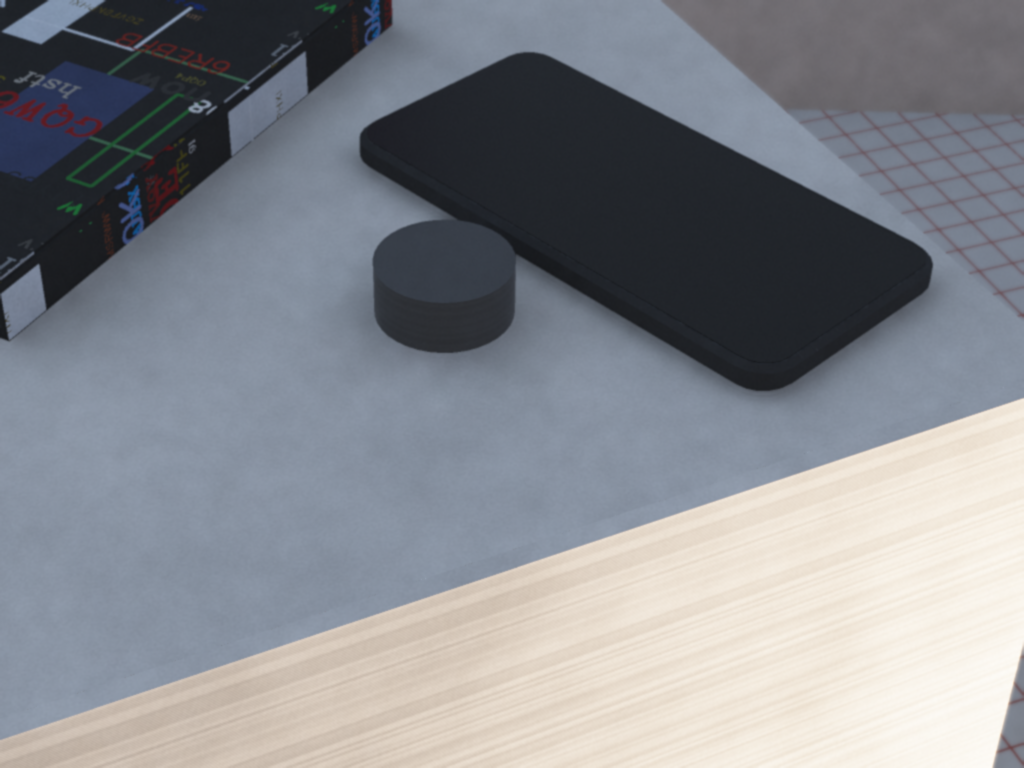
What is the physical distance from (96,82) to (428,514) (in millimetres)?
179

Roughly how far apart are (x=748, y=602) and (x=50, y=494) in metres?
0.16

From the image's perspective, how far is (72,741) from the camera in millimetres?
399

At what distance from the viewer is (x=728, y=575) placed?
464 millimetres

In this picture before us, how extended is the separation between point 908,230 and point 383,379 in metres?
0.15

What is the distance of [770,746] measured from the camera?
0.51m

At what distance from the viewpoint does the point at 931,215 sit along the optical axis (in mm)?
3011

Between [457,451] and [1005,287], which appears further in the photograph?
[1005,287]

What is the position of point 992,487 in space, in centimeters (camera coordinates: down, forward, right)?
(2.5, 49.2, 11.7)

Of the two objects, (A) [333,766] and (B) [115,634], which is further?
(A) [333,766]

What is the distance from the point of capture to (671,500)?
447mm

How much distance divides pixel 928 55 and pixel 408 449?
9.340 ft

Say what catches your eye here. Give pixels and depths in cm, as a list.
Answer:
- phone (651, 218): 51.9 cm

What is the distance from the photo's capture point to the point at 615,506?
445 mm

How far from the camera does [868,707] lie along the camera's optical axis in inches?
20.65

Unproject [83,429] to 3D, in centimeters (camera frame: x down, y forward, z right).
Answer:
(1.0, 46.3, -9.8)

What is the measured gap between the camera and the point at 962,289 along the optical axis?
51.1 centimetres

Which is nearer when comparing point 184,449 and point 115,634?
point 115,634
